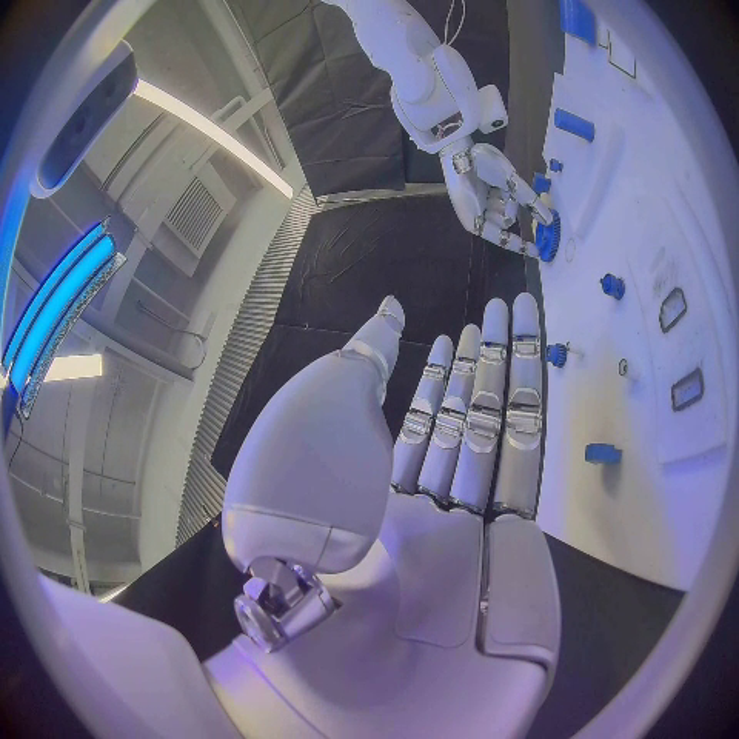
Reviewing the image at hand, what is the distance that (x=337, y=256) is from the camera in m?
1.03

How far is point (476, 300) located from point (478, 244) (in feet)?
0.82

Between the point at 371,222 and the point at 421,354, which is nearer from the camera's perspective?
the point at 421,354

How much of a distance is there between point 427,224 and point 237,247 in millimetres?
1692

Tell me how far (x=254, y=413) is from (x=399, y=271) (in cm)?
85.5

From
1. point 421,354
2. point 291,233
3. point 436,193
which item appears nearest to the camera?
point 421,354

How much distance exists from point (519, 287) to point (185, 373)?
216.1cm

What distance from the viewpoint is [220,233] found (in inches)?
65.65

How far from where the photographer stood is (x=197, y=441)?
1.08m

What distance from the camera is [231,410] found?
0.96 m

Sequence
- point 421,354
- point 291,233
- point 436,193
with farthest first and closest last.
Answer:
point 291,233, point 436,193, point 421,354

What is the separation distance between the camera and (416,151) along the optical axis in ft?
2.83

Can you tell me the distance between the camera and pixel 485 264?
73.5cm

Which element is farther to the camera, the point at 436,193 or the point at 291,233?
the point at 291,233

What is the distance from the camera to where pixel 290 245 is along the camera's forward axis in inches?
49.59

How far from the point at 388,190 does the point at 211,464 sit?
5.248ft

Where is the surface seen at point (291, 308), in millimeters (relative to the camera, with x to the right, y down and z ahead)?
(-437, -280, 1053)

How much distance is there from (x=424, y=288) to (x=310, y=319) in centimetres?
54.7

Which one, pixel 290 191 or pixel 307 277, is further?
pixel 290 191

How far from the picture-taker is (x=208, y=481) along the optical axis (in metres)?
0.97

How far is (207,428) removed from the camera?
1.08m

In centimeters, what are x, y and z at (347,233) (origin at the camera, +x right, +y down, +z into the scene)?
(-14.4, -62.7, 106.0)

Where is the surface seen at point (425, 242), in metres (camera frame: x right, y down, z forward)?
(0.243, -0.484, 0.872)
